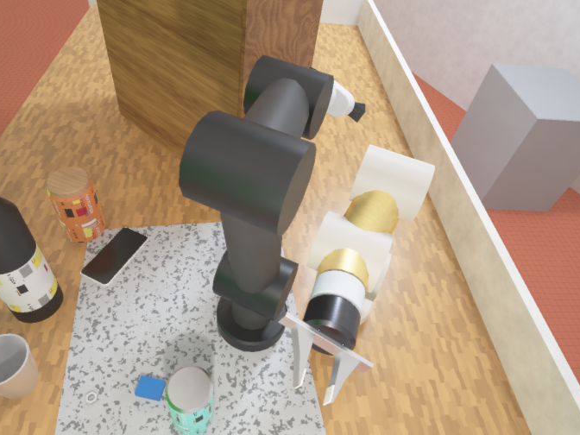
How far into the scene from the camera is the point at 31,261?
618 millimetres

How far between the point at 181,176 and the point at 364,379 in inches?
20.63

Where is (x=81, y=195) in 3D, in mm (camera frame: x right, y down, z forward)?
(-399, -42, 746)

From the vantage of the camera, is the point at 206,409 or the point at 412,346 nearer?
the point at 206,409

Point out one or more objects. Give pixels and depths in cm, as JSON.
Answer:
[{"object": "block", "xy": [150, 387], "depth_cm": 64.2}, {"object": "can", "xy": [190, 400], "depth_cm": 53.9}, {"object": "phone", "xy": [114, 256], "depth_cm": 80.8}, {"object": "cup", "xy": [3, 365], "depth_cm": 62.5}]

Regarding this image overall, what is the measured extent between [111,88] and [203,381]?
3.381ft

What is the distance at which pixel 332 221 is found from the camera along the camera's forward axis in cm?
57.4

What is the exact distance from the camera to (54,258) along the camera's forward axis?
79.8cm

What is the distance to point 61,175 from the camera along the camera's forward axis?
2.465 ft

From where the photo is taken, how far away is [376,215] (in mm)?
575

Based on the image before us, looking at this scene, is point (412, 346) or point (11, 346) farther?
point (412, 346)

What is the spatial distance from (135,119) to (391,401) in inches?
37.06

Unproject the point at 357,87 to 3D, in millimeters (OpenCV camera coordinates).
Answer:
(236, -455, 1421)

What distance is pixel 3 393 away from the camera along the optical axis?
1.900ft

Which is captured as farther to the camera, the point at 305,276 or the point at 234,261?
the point at 305,276

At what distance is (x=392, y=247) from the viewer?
0.940 metres

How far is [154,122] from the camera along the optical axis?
1039mm

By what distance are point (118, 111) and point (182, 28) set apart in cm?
49.5
